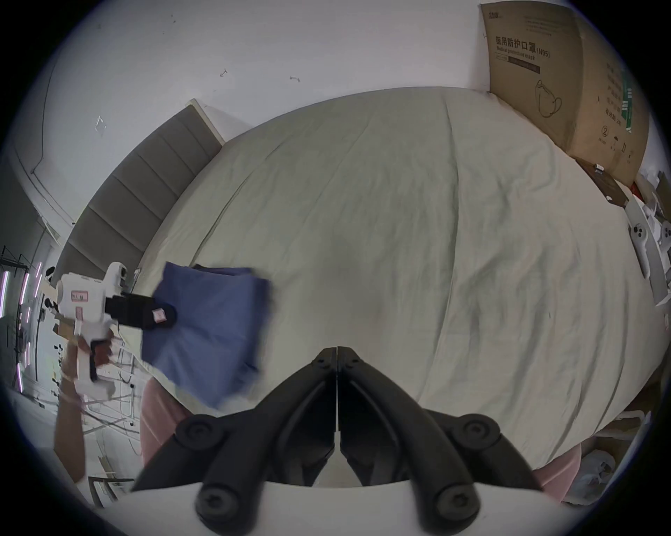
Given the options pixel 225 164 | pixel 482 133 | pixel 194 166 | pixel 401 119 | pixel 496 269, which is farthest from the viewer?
pixel 194 166

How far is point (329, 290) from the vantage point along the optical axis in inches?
9.25

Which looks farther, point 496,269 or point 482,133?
point 482,133

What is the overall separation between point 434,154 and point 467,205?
0.144 meters

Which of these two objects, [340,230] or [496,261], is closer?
[496,261]

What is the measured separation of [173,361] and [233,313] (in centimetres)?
15.5

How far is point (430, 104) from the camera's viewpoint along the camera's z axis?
443 mm

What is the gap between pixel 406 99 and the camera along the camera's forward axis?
499mm

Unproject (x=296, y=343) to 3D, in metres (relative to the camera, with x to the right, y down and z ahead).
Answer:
(-0.045, 0.087, 0.214)

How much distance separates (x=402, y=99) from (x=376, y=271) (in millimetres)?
690

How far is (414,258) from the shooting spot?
0.221 meters

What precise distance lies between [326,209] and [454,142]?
310mm

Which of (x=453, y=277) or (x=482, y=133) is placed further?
(x=482, y=133)

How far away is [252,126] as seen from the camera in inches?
34.79

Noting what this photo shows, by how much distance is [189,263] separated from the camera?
1.215 feet

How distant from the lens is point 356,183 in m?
0.318

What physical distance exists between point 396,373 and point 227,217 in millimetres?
442

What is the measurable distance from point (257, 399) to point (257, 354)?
0.186 ft

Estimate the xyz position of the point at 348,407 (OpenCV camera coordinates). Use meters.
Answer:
(0.006, 0.062, 0.074)

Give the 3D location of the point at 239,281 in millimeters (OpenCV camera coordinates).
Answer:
(-141, 19, 269)

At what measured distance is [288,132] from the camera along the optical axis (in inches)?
23.08

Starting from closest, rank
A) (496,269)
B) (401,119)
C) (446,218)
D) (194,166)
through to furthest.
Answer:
(496,269), (446,218), (401,119), (194,166)

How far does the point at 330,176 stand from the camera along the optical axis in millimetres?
352
